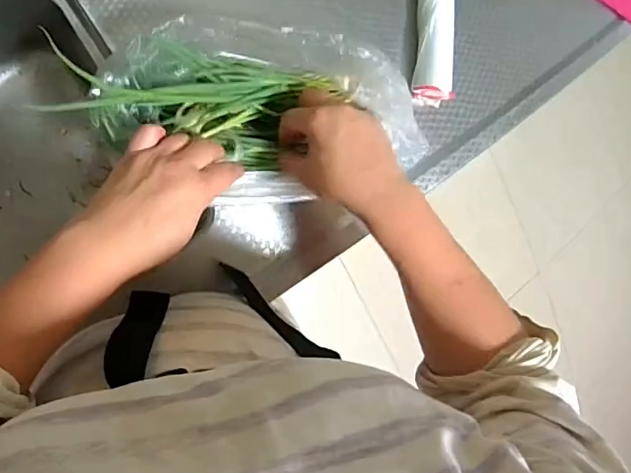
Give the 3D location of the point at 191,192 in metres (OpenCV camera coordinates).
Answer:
(-0.086, -0.031, 0.360)

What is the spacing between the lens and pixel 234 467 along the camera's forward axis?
0.21 m

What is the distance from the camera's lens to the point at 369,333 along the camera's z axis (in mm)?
1214

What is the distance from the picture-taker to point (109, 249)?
0.32 metres

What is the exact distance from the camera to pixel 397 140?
480 mm

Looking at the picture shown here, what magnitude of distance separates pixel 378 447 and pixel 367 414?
18 millimetres

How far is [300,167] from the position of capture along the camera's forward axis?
44.6cm

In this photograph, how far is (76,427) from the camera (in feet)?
0.71

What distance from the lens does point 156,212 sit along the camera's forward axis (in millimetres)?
339

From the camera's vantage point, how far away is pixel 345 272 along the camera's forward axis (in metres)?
1.41

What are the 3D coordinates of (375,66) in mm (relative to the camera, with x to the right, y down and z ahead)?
(55, -141, 427)

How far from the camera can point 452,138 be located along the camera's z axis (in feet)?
1.93

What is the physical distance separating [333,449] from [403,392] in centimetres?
5.3

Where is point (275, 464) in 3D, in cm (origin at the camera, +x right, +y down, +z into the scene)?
(-1.4, 9.8, 21.2)
